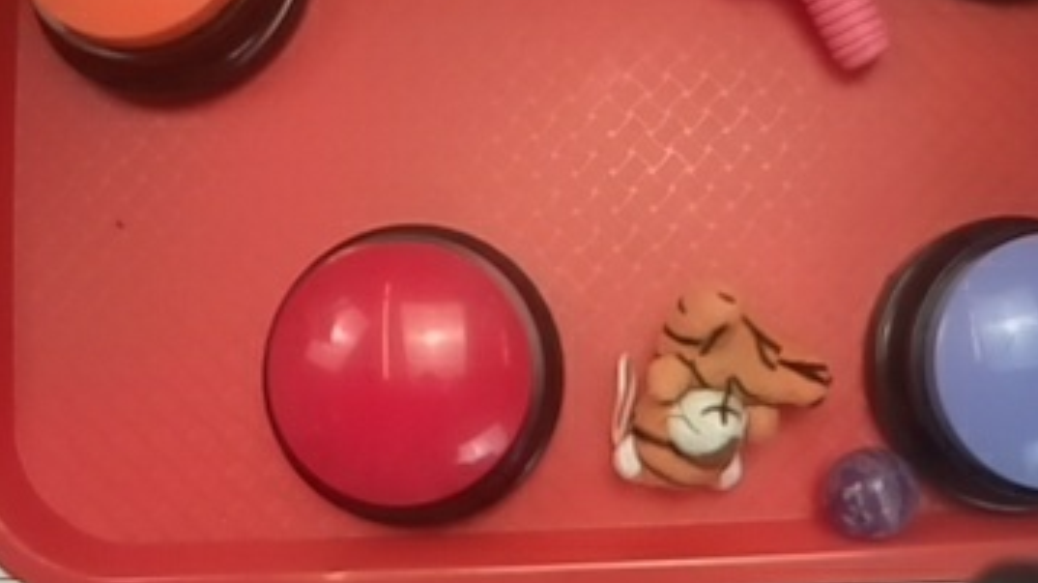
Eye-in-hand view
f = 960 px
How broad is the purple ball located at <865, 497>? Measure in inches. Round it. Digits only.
1
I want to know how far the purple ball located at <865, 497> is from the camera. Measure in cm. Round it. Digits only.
26
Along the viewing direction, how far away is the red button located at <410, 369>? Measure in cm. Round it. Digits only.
25
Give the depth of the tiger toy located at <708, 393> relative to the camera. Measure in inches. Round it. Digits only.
10
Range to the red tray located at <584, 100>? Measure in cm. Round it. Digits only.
28
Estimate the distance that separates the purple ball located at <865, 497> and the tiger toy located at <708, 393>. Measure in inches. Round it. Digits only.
2
